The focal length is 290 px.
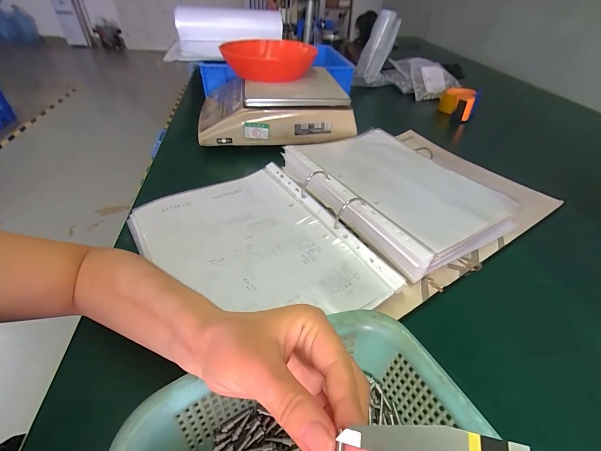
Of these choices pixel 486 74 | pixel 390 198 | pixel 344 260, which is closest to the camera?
pixel 344 260

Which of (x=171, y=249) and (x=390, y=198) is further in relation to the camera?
(x=390, y=198)

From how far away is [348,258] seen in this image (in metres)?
0.363

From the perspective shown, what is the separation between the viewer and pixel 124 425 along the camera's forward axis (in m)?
0.181

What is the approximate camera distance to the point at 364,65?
3.049 feet

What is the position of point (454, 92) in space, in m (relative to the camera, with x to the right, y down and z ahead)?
(0.417, -0.360, 0.794)

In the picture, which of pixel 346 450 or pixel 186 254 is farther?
pixel 186 254

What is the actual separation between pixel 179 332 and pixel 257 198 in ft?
0.926

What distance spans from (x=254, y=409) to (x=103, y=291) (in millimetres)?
163

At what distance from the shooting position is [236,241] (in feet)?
1.253

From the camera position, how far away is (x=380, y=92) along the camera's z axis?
954 mm

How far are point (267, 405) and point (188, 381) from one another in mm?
87

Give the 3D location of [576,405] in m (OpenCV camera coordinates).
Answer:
(0.373, 0.243, 0.393)

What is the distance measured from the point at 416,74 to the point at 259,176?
27.02 inches

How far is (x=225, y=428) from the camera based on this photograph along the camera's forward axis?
0.229 metres

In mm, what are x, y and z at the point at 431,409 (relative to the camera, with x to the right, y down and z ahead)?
(96, 135, 215)

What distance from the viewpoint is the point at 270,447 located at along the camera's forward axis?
0.227 meters

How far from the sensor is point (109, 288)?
251 mm

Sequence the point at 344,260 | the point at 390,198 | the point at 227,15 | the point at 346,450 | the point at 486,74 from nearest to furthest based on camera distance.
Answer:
the point at 346,450 → the point at 344,260 → the point at 390,198 → the point at 227,15 → the point at 486,74

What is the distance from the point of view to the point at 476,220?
0.398 m

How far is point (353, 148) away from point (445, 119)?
44.5cm

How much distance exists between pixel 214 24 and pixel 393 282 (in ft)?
2.568

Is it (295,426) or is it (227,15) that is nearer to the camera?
(295,426)
